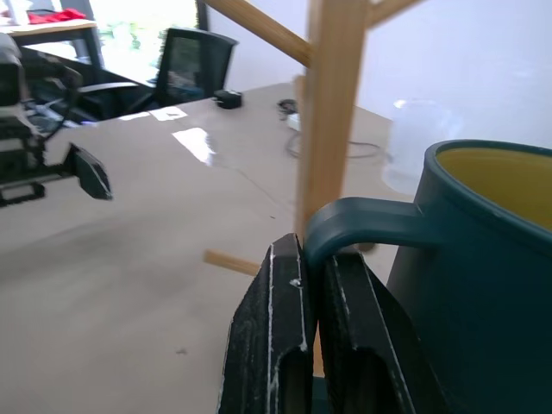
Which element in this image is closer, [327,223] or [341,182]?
[327,223]

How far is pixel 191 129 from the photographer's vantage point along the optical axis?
67.9 cm

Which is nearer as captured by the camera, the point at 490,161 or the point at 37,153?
the point at 490,161

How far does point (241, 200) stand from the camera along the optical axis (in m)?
0.481

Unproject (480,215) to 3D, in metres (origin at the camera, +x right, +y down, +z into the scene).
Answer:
(0.043, 0.002, 0.070)

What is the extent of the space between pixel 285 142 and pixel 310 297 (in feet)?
1.893

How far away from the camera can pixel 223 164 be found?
56.5 centimetres

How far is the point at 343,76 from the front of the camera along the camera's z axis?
0.155 metres

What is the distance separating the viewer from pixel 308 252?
0.261ft

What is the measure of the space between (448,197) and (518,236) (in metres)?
0.016

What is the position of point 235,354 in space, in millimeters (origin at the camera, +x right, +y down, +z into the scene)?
(-7, 27, 61)

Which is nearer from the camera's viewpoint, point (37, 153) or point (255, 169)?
point (37, 153)

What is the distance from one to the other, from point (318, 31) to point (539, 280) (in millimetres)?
122

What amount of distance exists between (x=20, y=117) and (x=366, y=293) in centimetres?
29.2

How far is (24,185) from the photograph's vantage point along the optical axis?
0.263 metres

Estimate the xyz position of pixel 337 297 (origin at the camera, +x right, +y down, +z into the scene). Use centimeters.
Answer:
(1.3, 1.8, 6.7)

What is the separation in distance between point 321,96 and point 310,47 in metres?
0.022

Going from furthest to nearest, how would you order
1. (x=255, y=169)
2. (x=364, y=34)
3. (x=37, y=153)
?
(x=255, y=169)
(x=37, y=153)
(x=364, y=34)

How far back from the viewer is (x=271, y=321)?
61 mm

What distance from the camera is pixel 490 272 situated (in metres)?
0.073

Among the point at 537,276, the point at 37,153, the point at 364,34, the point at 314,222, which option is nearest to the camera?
the point at 537,276

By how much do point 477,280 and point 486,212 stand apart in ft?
0.056

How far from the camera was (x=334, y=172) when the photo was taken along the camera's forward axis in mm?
177
